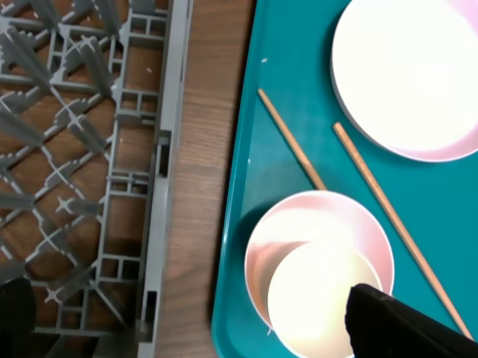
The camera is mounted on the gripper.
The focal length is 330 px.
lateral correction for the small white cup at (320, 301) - Right
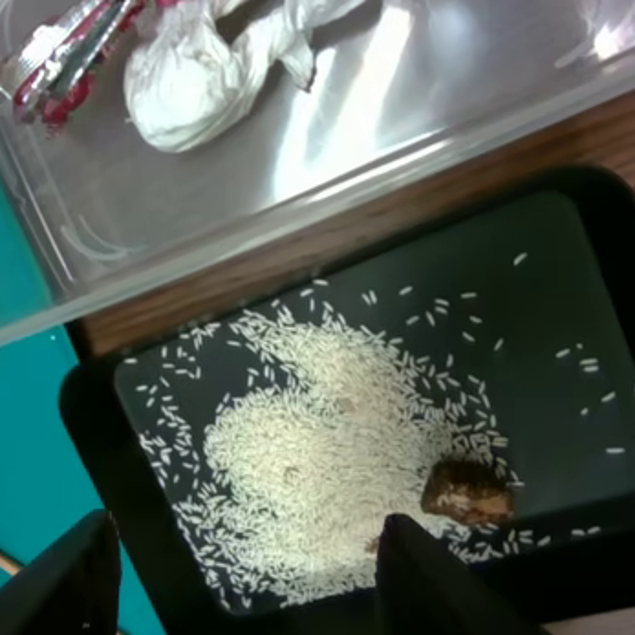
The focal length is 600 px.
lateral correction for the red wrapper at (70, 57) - Left
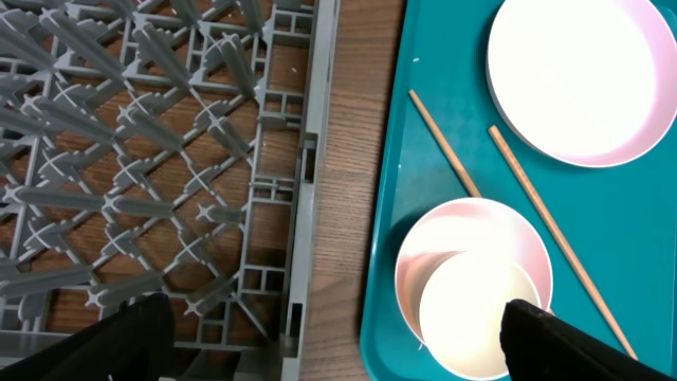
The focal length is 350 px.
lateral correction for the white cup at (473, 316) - Right
